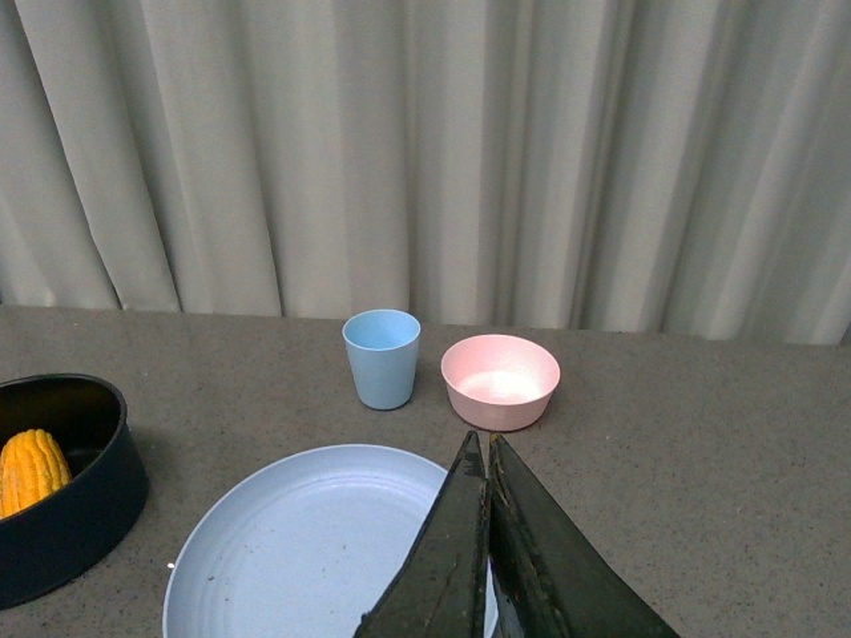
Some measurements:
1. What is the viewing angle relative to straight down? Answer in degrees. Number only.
60
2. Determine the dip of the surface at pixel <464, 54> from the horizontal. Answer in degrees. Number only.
88
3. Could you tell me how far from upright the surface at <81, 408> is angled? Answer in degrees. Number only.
3
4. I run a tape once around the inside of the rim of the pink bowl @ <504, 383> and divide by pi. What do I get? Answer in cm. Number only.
12
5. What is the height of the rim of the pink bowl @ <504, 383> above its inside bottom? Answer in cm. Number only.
4
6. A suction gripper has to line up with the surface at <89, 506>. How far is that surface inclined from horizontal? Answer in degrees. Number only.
84
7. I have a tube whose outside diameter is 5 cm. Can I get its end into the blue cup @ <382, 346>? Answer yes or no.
Yes
